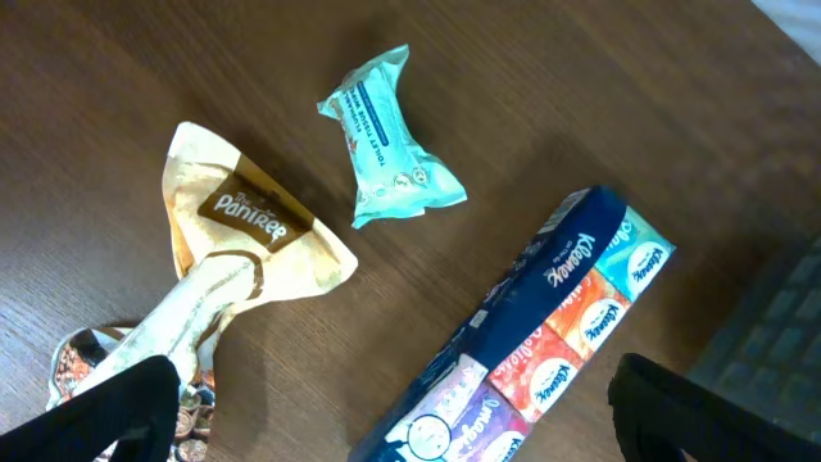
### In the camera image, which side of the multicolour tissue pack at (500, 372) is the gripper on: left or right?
left

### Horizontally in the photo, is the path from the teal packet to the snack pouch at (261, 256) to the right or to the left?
left

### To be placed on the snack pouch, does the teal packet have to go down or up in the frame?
down

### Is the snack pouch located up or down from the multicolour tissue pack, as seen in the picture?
up

